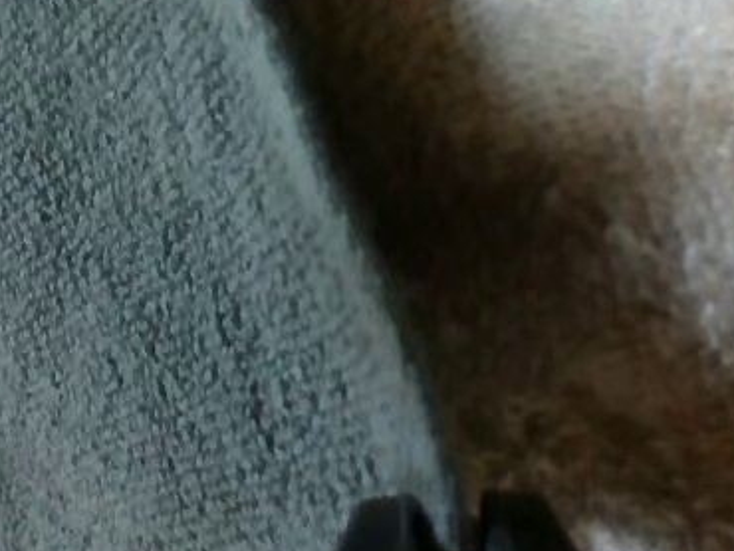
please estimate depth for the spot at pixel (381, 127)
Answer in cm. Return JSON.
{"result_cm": 12.8}
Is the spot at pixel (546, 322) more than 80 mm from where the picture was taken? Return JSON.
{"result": true}
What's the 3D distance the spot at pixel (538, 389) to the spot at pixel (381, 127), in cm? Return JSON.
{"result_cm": 3.3}
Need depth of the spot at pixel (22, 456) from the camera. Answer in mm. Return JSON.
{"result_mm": 176}
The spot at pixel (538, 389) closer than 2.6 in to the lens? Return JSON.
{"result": false}
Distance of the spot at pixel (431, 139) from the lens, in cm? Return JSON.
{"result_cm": 12.5}
